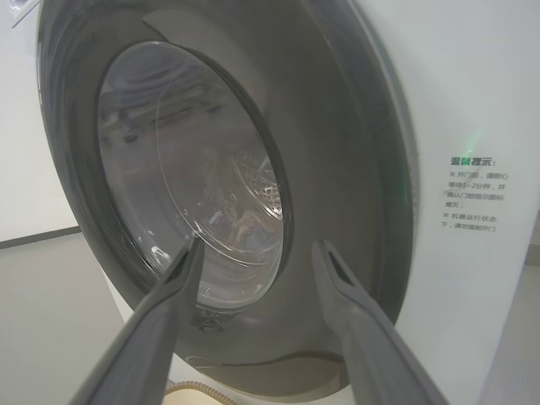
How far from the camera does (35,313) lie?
2.880 feet

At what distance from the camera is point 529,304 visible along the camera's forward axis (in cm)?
68.8

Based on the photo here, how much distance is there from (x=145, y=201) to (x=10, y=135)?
1.597 metres

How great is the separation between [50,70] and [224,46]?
25.5 cm

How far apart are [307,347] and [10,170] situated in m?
1.918

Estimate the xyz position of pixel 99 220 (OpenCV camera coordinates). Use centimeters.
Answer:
(-25.8, 2.6, 39.7)

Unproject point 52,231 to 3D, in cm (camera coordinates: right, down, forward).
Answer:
(-133.5, 17.3, 156.7)

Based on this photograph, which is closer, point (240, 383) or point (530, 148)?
point (530, 148)

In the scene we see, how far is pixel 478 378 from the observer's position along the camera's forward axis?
20.9 cm

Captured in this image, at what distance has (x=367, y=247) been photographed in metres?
0.177

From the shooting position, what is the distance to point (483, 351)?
0.200 meters

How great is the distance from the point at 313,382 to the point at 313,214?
15.9cm

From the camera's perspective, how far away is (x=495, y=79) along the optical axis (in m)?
0.149

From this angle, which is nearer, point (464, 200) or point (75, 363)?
point (464, 200)

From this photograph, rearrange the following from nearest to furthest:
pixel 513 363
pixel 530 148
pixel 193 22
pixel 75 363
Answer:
pixel 530 148
pixel 193 22
pixel 513 363
pixel 75 363

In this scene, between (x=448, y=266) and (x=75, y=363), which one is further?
(x=75, y=363)

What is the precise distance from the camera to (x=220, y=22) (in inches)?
7.02

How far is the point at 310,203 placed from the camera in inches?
7.53

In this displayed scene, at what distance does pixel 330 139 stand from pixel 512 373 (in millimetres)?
684

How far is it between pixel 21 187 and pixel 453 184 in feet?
6.551

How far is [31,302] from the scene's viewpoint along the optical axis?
37.15 inches

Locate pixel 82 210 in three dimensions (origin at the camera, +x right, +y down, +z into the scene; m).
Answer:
(-0.285, 0.012, 0.397)

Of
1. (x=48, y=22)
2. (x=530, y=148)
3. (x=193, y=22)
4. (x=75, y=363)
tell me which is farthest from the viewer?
(x=75, y=363)
